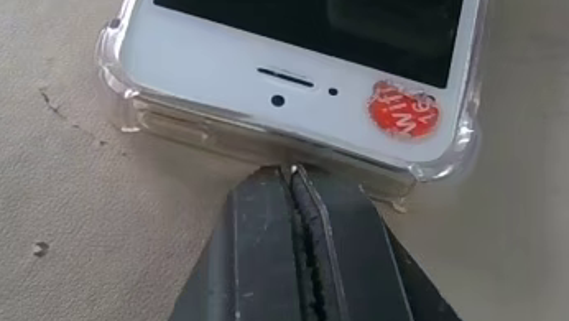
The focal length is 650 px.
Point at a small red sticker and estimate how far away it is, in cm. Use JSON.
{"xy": [403, 109], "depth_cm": 10.2}
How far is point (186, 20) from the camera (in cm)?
10.7
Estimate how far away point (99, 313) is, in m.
0.090
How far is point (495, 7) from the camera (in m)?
0.123
